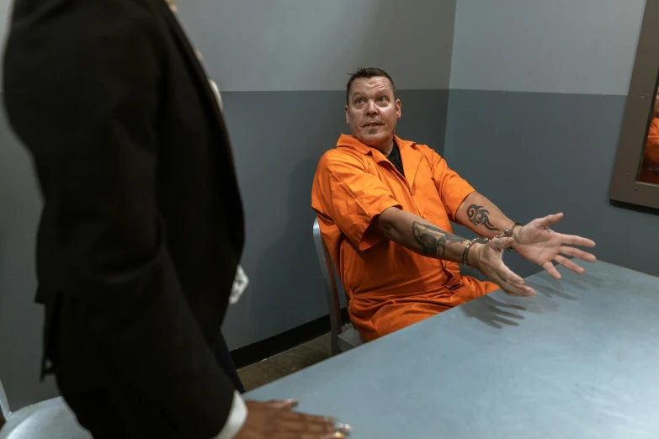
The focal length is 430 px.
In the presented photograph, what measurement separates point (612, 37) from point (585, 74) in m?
0.17

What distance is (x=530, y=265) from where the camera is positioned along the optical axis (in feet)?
7.19

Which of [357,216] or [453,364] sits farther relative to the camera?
[357,216]

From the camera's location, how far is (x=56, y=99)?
15.7 inches

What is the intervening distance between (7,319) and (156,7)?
1306 mm

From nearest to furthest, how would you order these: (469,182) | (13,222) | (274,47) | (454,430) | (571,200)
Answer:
(454,430)
(13,222)
(274,47)
(571,200)
(469,182)

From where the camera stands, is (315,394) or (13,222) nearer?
(315,394)

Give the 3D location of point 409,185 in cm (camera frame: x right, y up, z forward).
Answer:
(30, 13, 158)

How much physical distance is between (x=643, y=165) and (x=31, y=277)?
2319 mm

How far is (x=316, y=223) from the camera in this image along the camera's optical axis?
151 cm

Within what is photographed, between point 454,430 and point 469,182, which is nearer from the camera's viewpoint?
point 454,430

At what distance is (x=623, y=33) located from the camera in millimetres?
1767

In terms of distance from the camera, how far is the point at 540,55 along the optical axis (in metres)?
2.04

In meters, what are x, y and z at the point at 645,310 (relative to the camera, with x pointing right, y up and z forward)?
(0.84, -0.24, 1.13)

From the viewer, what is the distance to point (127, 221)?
1.38 feet

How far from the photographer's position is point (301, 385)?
0.76m

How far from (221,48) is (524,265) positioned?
179 centimetres

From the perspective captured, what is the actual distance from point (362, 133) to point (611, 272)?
3.20 feet

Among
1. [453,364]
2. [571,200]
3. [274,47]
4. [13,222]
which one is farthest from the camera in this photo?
[571,200]

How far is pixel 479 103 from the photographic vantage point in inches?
92.1

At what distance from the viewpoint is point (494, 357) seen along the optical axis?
89 centimetres

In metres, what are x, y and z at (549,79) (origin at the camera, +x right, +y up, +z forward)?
(1.04, 0.67, 2.03)

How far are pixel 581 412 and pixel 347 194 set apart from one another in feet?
2.76
